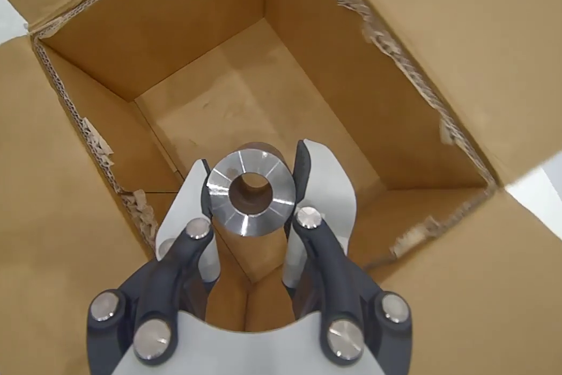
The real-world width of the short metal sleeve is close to 0.04 m.
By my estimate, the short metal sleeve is 0.12 m from the camera.
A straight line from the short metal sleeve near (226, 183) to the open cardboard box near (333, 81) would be 0.24 m long.
